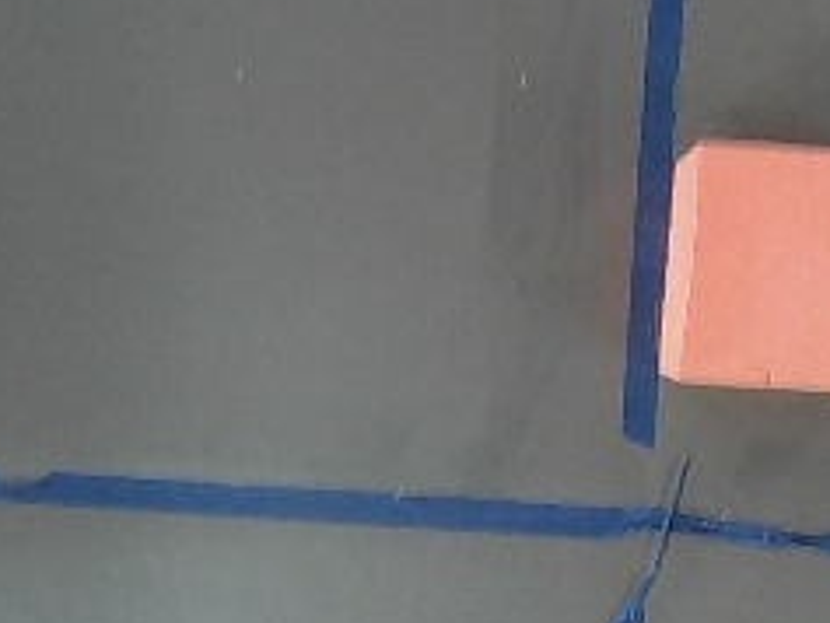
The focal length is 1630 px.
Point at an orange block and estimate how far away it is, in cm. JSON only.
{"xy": [793, 281], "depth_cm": 41.7}
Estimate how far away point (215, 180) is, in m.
0.47
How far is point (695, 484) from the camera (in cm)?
48.1
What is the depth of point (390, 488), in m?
0.48
